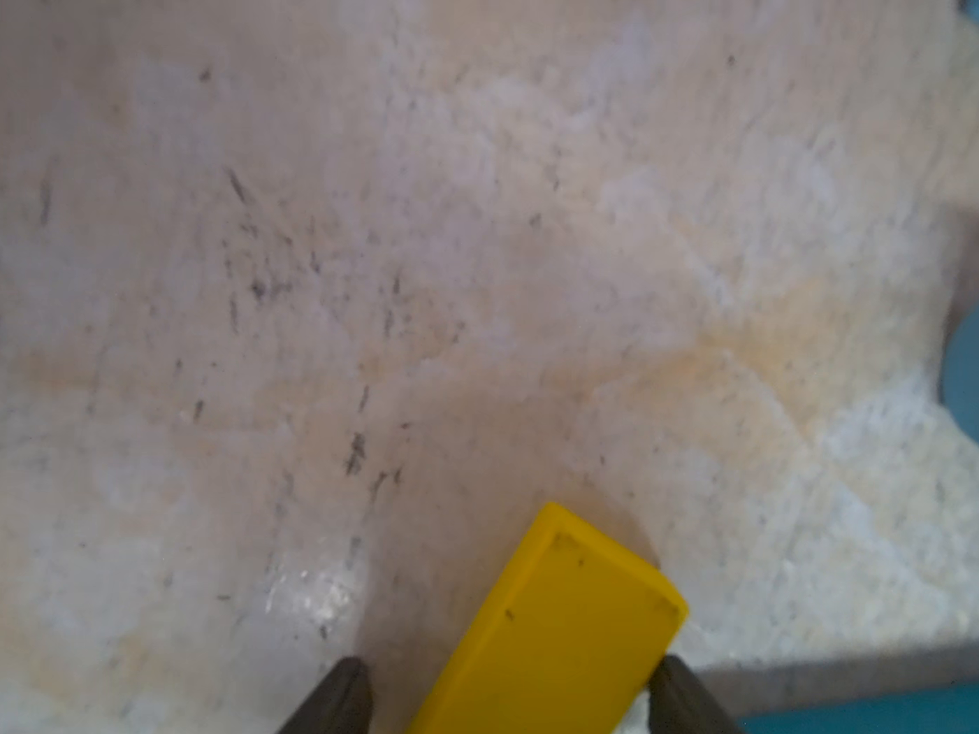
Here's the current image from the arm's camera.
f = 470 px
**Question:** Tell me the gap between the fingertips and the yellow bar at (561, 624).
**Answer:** 2.0 cm

